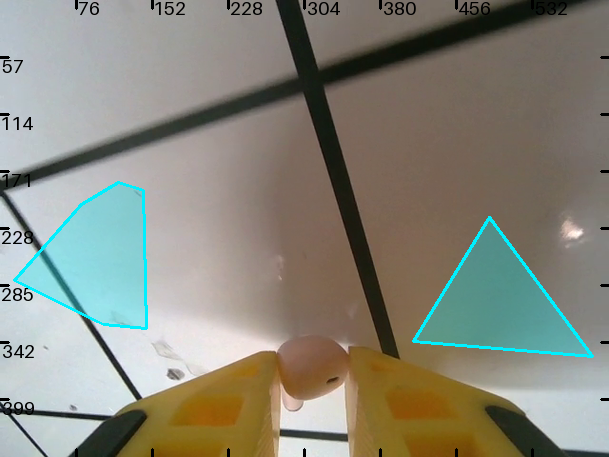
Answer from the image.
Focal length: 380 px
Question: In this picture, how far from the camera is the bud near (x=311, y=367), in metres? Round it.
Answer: 0.09 meters.

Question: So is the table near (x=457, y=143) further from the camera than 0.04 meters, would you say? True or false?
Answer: True.

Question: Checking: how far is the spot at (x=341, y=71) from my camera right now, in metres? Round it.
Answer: 0.07 meters.

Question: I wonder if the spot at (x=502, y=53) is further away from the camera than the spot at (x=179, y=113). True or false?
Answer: False.

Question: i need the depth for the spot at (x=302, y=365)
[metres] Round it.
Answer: 0.09 meters.

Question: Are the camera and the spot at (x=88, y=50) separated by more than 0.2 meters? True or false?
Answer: False.

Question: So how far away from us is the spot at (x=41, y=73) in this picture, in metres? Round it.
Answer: 0.09 meters.

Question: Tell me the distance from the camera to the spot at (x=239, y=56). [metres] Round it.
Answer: 0.07 meters.

